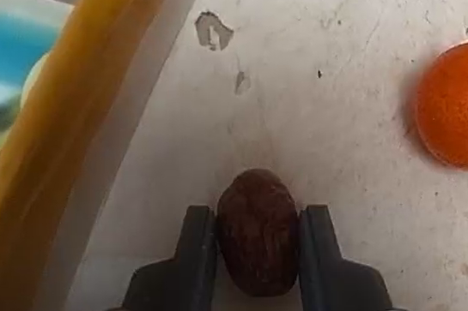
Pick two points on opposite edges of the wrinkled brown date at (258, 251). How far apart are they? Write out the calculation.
Real size ≈ 3.1 cm
Edges: (258, 169), (258, 297)
Size in pixels = 297 − 169 = 128 px
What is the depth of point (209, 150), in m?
0.14
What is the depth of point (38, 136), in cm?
8.8
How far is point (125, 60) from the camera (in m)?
0.12
